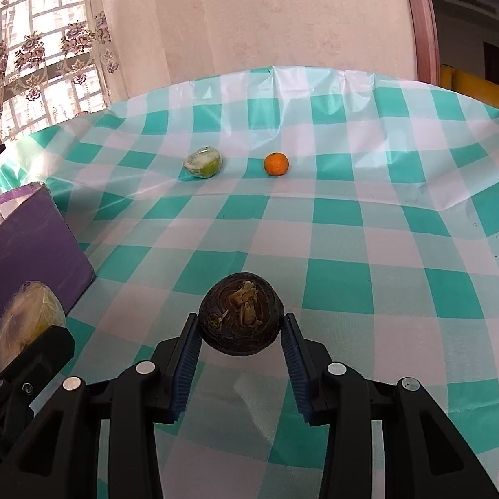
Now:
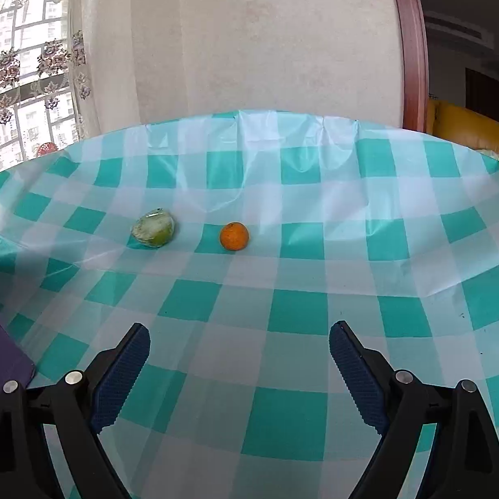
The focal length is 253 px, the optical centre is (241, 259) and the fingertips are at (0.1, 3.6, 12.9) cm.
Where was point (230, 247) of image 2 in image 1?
[273, 171]
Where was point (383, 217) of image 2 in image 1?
[400, 149]
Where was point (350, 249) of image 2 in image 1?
[375, 174]
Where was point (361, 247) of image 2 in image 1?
[384, 172]
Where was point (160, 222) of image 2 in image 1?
[209, 156]
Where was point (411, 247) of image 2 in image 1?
[426, 173]
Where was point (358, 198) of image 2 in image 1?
[378, 133]
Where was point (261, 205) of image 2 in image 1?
[297, 141]
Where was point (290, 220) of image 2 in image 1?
[322, 152]
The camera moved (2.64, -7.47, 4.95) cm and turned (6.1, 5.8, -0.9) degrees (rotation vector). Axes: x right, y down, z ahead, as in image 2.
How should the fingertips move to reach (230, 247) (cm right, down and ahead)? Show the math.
In image 1: (273, 171)
Lens distortion: too large to triangulate
Depth ≈ 32.0 cm
Right of the camera = (x − centre x) × depth ÷ focal length = (230 − 241) × 32.0 ÷ 253 = -1.4 cm
Down from the camera = (y − centre y) × depth ÷ focal length = (247 − 259) × 32.0 ÷ 253 = -1.5 cm
Offset = (right, down, depth) − fingertips = (-1.4, -1.5, 32.0) − (0.1, 3.6, 12.9) = (-1.5, -5.1, 19.1) cm
Between the fingers? no
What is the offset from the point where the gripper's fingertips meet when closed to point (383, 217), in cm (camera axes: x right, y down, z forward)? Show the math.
In image 1: (400, 149)
Lens distortion: too large to triangulate
Depth ≈ 28.9 cm
Right of the camera ≈ 18.5 cm
Down from the camera ≈ -5.5 cm
Offset = (right, down, depth) − fingertips = (18.5, -5.5, 28.9) − (0.1, 3.6, 12.9) = (18.4, -9.1, 16.0) cm
Between the fingers? no
